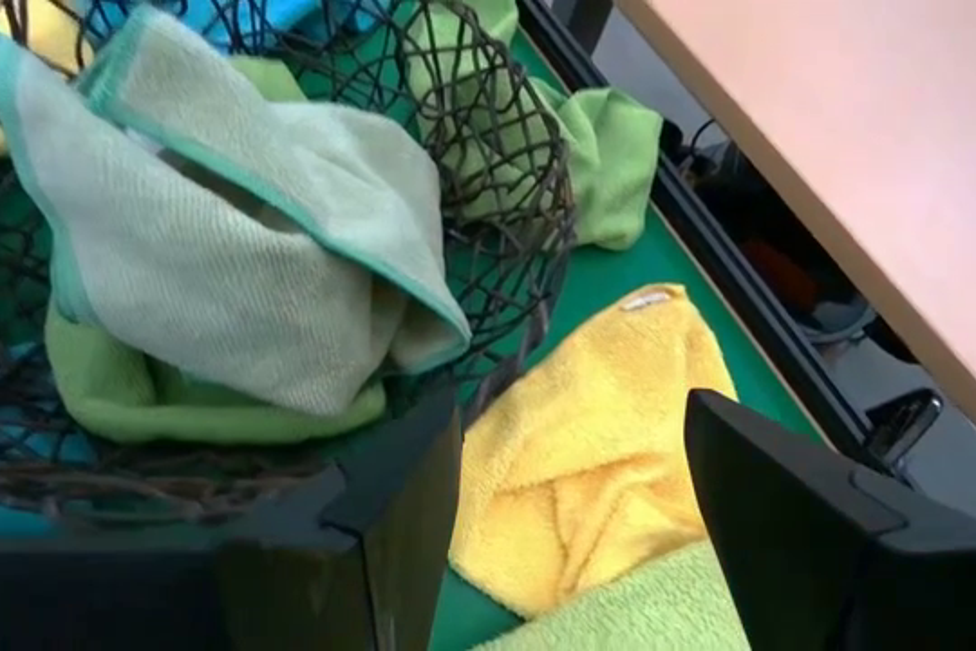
Say the pale green-edged towel at column 250, row 263 is blown leftward. Does it drift toward the middle or the edge of the image?
(A) the middle
(B) the edge
Answer:
B
Would you be wrong to say the pale green-edged towel at column 250, row 263 is in neither the centre nor the right of the picture?
(A) no
(B) yes
Answer:
A
